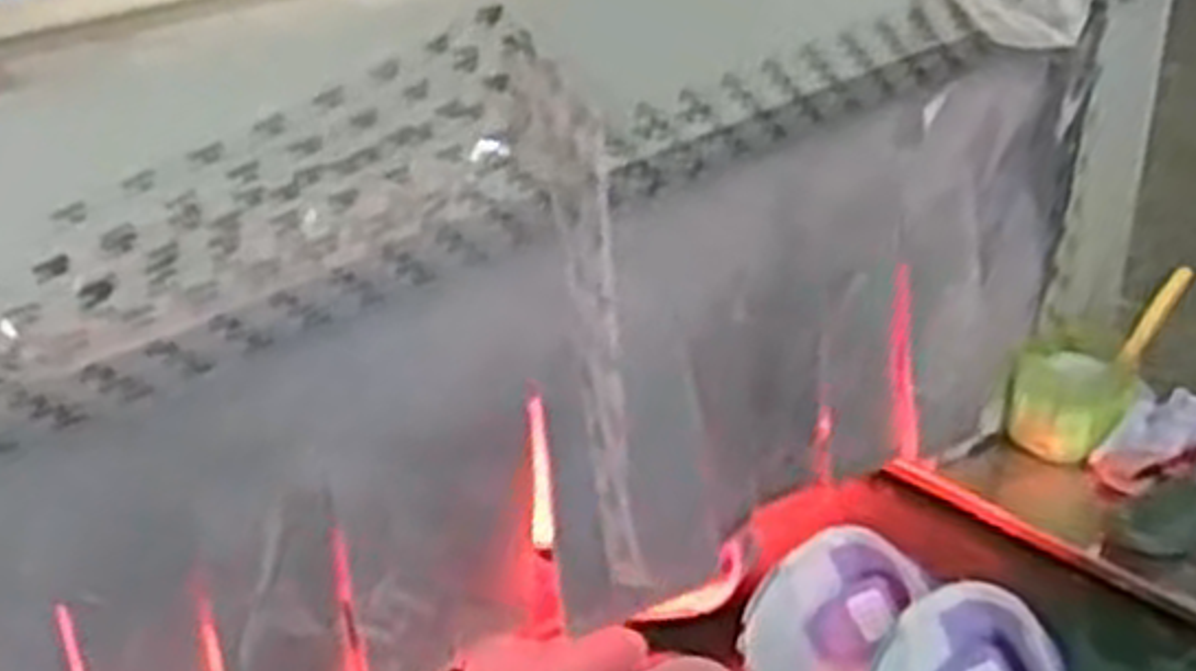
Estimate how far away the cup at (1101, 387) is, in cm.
136.4
